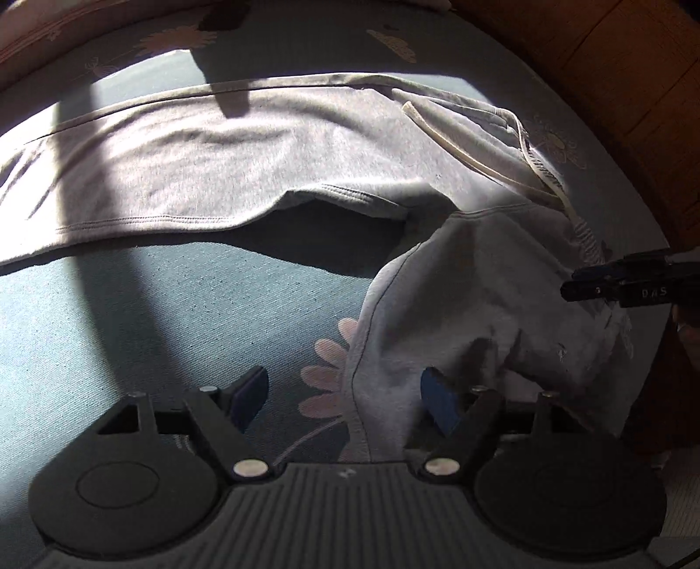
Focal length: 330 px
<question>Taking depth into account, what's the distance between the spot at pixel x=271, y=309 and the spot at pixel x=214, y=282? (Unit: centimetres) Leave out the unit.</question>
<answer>5.0</answer>
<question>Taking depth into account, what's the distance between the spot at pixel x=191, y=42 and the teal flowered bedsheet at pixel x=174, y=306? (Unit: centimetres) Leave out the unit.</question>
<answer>45.2</answer>
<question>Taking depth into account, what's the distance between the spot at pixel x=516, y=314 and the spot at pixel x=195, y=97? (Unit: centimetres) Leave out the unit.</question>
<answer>42.2</answer>
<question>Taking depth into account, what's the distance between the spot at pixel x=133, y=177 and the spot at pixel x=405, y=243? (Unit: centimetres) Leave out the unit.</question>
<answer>27.1</answer>
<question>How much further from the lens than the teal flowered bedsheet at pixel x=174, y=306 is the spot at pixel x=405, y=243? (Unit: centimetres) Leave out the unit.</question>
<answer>7.4</answer>
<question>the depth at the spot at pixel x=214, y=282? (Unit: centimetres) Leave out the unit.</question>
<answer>24.0</answer>
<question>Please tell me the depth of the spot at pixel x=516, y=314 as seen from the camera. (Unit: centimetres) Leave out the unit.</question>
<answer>27.6</answer>
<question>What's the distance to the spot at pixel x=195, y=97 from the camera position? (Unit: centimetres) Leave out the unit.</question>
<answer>30.8</answer>
